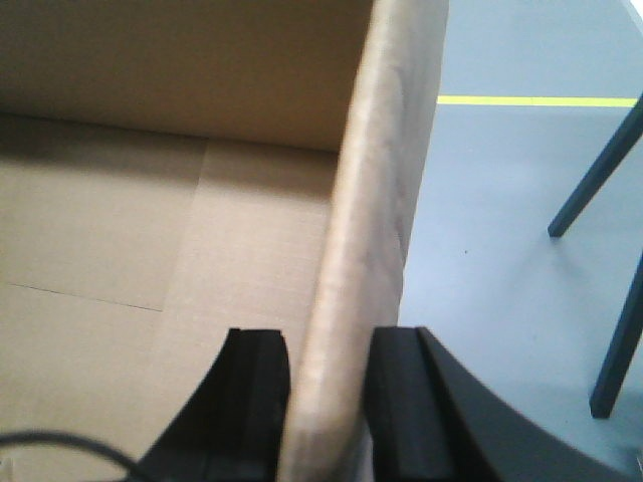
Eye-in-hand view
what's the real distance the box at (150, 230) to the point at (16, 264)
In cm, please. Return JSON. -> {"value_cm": 10}
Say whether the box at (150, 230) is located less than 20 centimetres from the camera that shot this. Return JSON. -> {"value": false}
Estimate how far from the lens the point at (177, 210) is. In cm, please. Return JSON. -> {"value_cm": 34}
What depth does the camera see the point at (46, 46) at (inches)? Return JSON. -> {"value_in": 10}
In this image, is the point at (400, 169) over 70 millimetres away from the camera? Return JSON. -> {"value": true}
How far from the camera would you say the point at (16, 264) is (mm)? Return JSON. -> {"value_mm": 345}
